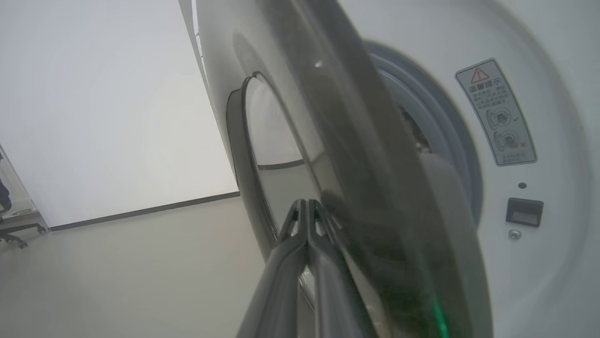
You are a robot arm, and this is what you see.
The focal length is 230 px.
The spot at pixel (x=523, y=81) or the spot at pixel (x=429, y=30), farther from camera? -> the spot at pixel (x=429, y=30)
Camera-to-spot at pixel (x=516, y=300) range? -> 208 millimetres
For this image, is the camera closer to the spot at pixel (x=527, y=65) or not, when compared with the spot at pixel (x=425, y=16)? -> yes
